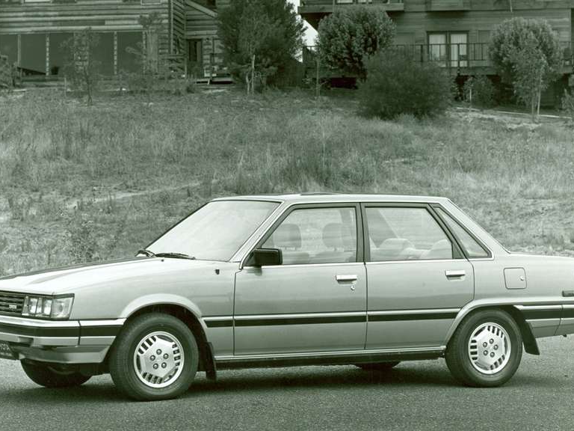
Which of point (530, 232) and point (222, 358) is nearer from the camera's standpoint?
point (222, 358)

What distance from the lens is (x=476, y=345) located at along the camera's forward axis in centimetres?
893

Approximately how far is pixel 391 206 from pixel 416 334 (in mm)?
1097

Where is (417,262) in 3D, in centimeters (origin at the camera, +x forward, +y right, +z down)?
(882, 106, 38)

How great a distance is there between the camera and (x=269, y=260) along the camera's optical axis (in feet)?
26.6

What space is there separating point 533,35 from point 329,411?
35.5m

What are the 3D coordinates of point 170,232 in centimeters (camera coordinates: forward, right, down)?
(913, -98, 14)

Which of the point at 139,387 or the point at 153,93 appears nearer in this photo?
the point at 139,387

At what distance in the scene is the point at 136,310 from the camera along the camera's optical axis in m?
7.72

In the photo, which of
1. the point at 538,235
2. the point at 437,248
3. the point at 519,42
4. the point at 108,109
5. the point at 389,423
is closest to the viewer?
the point at 389,423

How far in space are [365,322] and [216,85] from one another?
3300cm

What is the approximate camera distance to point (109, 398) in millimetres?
7996

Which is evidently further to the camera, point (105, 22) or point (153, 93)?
point (105, 22)

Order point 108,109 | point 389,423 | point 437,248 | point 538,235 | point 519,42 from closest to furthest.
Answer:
1. point 389,423
2. point 437,248
3. point 538,235
4. point 108,109
5. point 519,42

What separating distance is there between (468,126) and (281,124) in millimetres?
5956

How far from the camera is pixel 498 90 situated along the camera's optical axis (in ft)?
140

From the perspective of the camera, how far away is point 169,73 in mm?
38283

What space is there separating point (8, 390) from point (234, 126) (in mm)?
22960

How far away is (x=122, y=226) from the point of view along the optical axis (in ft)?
72.0

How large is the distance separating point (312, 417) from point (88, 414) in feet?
4.99

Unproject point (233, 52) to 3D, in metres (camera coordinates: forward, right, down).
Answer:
(40.19, -1.98, -6.05)

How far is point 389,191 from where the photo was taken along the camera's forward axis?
2567cm

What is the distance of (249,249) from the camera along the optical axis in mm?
8286
